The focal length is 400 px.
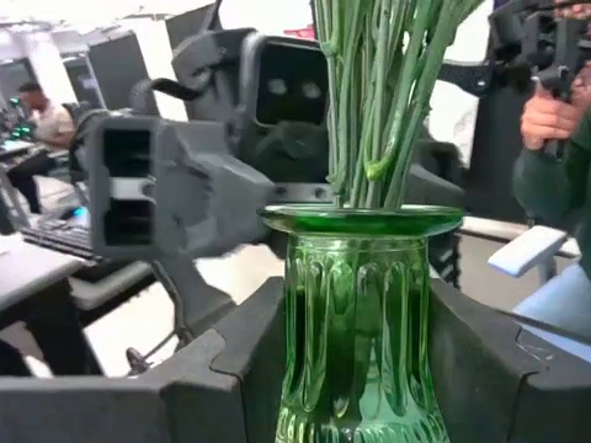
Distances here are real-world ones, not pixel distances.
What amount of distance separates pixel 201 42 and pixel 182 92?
0.107 ft

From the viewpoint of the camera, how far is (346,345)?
0.286ft

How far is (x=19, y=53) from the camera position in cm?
369.3

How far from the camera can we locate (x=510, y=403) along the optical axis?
0.202 feet

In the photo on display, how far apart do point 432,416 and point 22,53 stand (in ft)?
15.215

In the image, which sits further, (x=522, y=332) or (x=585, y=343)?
(x=585, y=343)

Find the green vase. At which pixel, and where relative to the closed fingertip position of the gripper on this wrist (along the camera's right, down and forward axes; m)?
(361,332), offset (-0.002, 0.004, -0.022)

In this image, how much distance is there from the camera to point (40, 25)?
369.1cm

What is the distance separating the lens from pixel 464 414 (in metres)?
0.077

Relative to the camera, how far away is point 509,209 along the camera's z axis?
7.652 feet

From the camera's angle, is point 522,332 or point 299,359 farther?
point 299,359

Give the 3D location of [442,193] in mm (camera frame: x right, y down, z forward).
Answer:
(53, -10, 140)

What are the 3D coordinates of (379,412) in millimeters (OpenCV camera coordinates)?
(19, 42, 86)

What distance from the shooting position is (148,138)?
163 mm

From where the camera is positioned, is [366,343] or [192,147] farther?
[192,147]

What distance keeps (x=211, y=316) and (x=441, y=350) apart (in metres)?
0.424

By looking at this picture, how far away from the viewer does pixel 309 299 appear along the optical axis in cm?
9.1

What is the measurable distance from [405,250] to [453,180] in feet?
0.438
